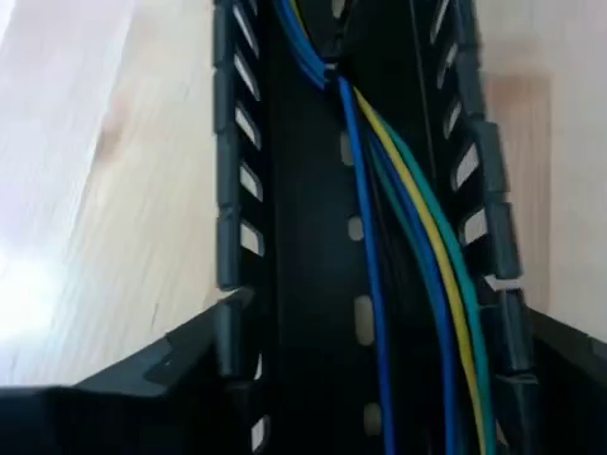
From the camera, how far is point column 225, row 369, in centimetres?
7.6 centimetres
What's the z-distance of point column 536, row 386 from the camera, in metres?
0.073 metres
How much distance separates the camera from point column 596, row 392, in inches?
2.3 inches
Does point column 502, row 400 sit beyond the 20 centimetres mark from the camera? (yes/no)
no
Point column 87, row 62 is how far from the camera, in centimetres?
15.1 centimetres
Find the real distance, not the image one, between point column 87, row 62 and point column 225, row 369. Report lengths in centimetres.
13.0 centimetres
